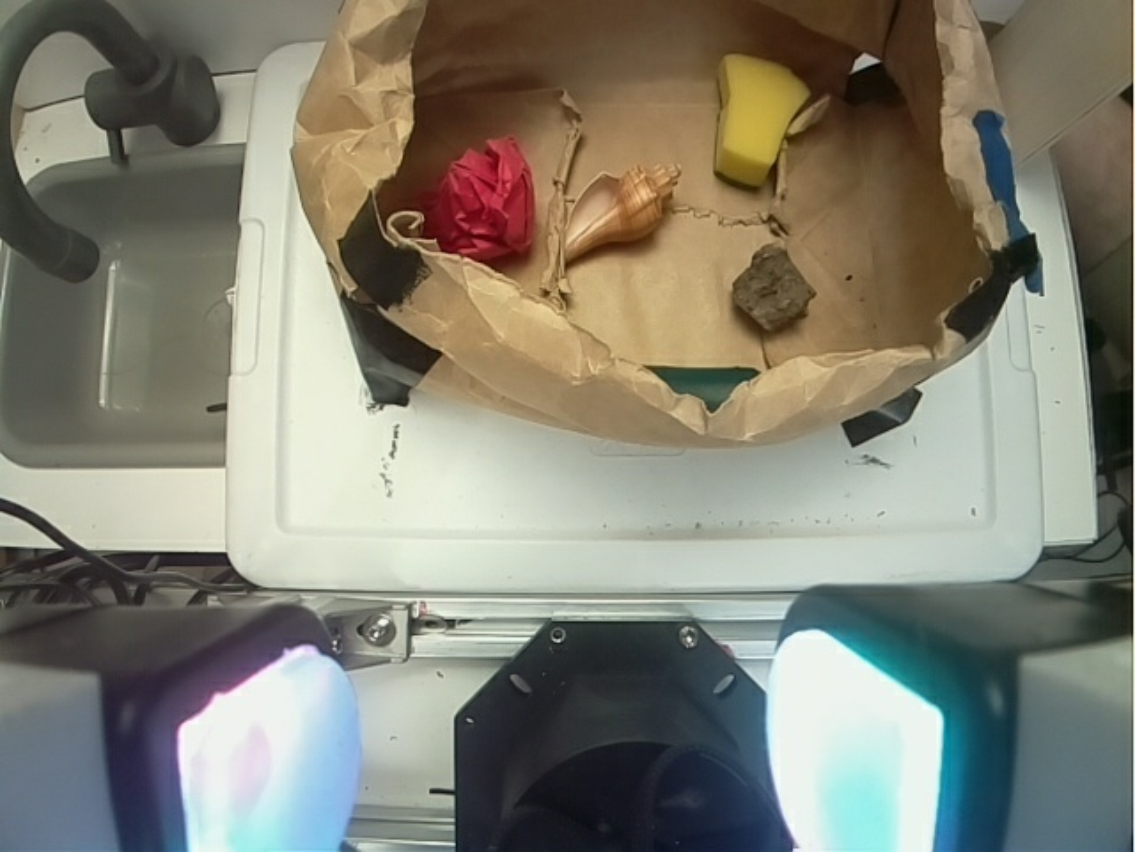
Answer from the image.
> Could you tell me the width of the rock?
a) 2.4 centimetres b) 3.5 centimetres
b) 3.5 centimetres
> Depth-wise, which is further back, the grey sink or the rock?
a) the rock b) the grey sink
b) the grey sink
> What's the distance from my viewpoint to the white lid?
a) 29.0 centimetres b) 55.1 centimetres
a) 29.0 centimetres
